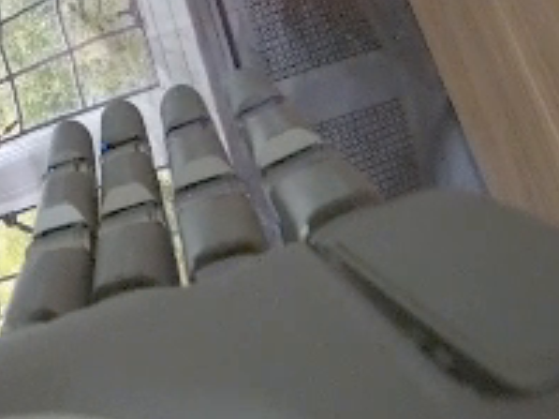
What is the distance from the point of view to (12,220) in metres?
0.566

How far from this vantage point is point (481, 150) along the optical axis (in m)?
0.584

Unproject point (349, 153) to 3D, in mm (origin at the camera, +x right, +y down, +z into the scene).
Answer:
(51, -45, 584)

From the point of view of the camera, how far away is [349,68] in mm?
582

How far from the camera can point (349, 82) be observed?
0.582 metres

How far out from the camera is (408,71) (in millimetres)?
601

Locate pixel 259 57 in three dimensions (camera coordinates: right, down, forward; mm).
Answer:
(-17, -120, 565)

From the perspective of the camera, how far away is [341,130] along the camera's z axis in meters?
0.580

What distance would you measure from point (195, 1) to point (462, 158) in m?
0.251

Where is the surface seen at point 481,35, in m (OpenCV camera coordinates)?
(0.121, -0.108, 0.487)

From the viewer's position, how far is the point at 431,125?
61.0cm

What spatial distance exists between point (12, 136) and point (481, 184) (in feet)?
1.323

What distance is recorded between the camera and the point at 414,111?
60.3cm

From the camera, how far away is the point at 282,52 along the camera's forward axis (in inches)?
22.38

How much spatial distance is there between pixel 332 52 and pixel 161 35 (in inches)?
5.60

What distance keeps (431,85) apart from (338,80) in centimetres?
7.8
